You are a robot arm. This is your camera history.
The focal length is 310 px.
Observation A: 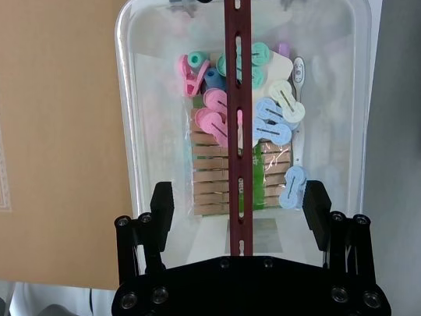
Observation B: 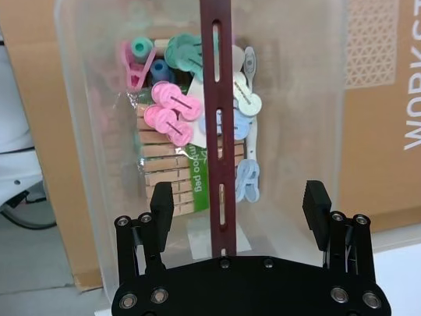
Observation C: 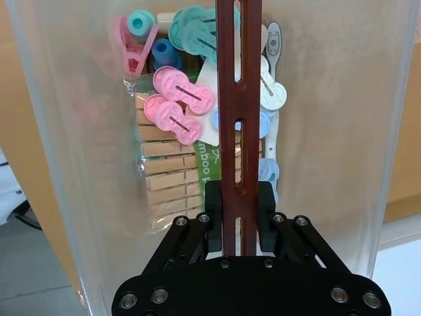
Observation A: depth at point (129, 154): 10.4 inches
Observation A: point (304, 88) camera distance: 14.1 inches
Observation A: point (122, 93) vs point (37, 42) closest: point (122, 93)
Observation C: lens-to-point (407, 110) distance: 13.7 inches
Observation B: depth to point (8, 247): 36.0 inches
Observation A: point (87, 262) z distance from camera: 20.3 inches
